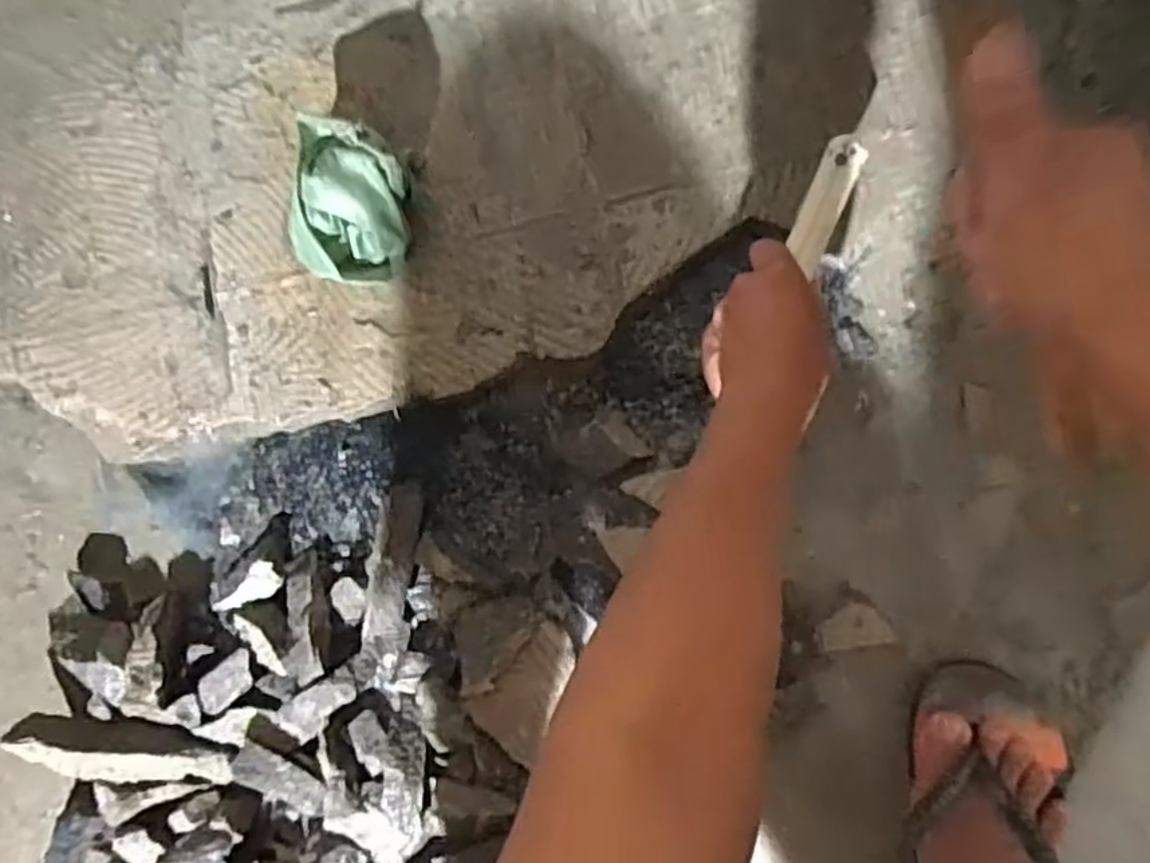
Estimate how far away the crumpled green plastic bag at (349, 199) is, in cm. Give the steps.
Edge pixels: (349, 120), (349, 284)
True size ≈ 12.2 cm
Size in pixels = 284 − 120 = 164 px
Focal length ≈ 800 px
Depth = focal length × true size / size in pixels = 800 × 12.2 / 164 = 59.5 cm
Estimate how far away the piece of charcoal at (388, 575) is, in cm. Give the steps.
Edge pixels: (405, 482), (385, 667)
True size ≈ 14.7 cm
Size in pixels = √((405 − 385)² + (667 − 482)²) = 186 px
Depth = focal length × true size / size in pixels = 800 × 14.7 / 186 = 63.2 cm
